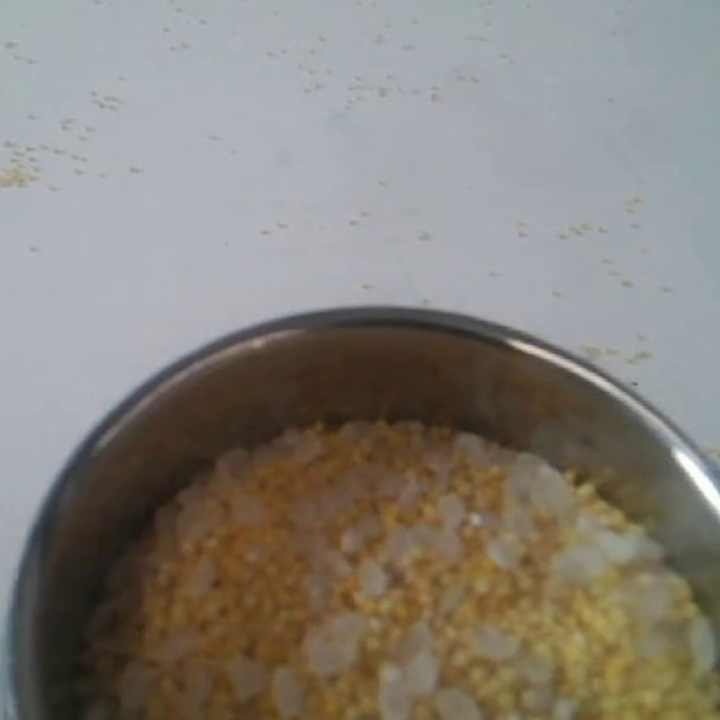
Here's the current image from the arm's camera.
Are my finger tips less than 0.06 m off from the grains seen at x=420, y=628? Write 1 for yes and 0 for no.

1

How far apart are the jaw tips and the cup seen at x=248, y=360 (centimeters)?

4 cm

